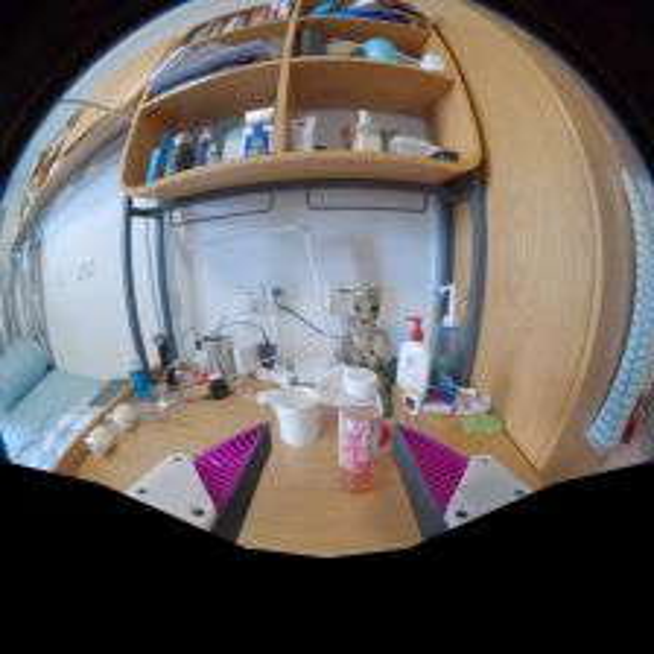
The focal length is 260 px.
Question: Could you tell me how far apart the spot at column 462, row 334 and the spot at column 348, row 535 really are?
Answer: roughly 0.532 metres

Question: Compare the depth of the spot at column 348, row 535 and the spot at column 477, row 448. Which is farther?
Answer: That would be the spot at column 477, row 448.

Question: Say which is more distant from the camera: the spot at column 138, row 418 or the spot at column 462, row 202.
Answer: The spot at column 462, row 202.

